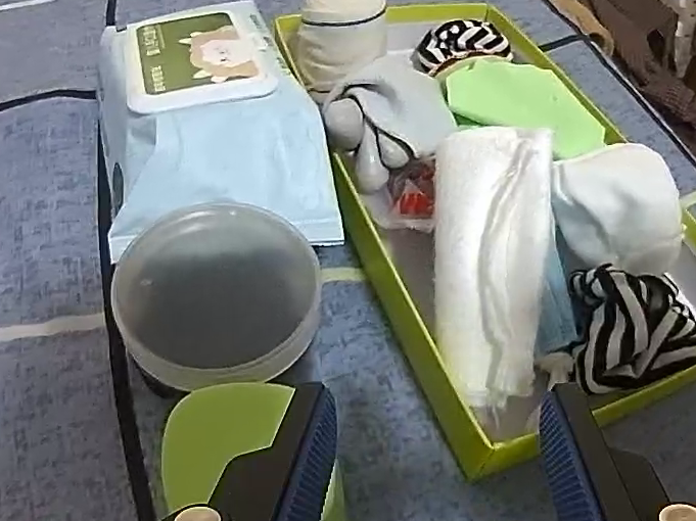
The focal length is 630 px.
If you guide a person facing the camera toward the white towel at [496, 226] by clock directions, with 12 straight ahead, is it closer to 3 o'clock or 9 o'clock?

9 o'clock

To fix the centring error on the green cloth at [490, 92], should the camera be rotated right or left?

right

